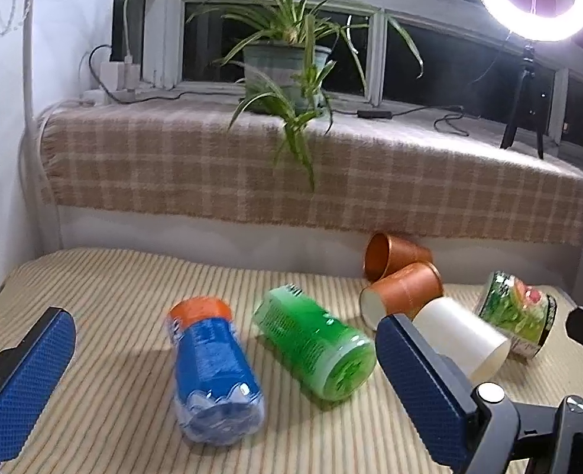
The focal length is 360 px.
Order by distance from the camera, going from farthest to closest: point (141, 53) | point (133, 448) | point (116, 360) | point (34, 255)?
point (141, 53) > point (34, 255) > point (116, 360) > point (133, 448)

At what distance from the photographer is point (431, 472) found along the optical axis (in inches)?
9.50

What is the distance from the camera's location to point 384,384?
33.4cm

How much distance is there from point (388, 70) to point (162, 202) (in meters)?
1.01

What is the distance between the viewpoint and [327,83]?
3.849 feet

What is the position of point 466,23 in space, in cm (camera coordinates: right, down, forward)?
(68.8, -74.6, 106.0)

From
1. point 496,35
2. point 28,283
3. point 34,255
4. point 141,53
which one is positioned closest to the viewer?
point 28,283

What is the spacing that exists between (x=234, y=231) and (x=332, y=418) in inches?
11.75

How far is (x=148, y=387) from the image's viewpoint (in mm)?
286

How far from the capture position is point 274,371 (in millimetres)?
335

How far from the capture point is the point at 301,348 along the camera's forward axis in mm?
309

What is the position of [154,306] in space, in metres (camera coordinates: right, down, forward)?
(-0.155, 0.082, 0.393)

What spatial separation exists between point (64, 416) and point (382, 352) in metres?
0.27

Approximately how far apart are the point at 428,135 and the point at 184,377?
0.49 m

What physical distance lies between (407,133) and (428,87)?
2.744ft

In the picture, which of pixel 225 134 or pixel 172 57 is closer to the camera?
pixel 225 134

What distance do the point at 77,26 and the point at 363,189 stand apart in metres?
0.56

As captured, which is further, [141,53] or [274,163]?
[141,53]

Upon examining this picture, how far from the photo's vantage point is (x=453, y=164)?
480 millimetres

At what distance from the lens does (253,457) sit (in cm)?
24.5

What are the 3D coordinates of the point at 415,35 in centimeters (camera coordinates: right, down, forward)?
(47.3, -68.9, 110.2)

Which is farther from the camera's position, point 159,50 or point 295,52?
point 159,50

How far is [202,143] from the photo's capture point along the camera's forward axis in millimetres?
446
